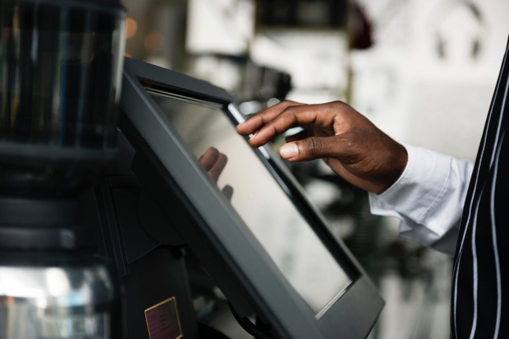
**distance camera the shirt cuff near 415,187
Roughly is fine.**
about 101 centimetres

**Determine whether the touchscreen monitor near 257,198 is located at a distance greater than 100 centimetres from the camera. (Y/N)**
N

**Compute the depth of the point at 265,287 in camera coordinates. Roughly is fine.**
about 66 centimetres

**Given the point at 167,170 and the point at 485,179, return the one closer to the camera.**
the point at 167,170

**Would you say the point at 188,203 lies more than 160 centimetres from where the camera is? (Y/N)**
N

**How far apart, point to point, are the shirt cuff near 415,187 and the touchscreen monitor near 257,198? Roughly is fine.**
about 28 centimetres

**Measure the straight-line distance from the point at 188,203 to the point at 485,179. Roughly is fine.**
about 29 centimetres

